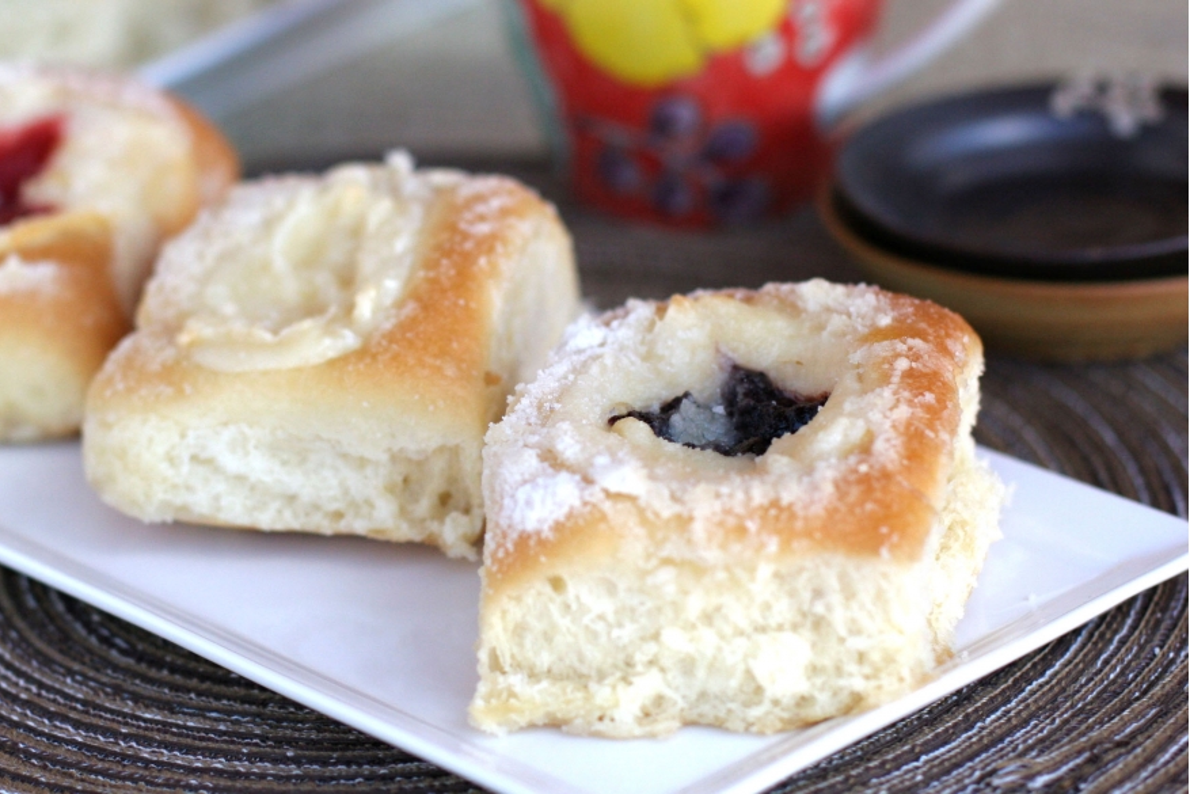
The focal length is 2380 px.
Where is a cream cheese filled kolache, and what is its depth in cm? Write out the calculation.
Position in the image: (333, 354)
Edge pixels: (90, 477), (567, 238)
Span in pixels = sqrt((567 - 90)**2 + (477 - 238)**2) = 534 px
Real span ~ 8.3 cm
Depth = focal length * real span / span in pixels = 2380 * 8.3 / 534 = 37.0 cm
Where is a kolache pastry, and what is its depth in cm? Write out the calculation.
Position in the image: (733, 512)
Edge pixels: (479, 642), (976, 384)
Span in pixels = sqrt((976 - 479)**2 + (642 - 384)**2) = 560 px
Real span ~ 7.4 cm
Depth = focal length * real span / span in pixels = 2380 * 7.4 / 560 = 31.4 cm
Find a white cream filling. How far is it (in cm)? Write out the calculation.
Position in the image: (303, 268)
Edge pixels: (182, 349), (428, 183)
Span in pixels = sqrt((428 - 182)**2 + (349 - 183)**2) = 297 px
Real span ~ 4.8 cm
Depth = focal length * real span / span in pixels = 2380 * 4.8 / 297 = 38.5 cm
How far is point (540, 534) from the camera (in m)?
0.314
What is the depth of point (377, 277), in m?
0.375
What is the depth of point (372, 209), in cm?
39.5
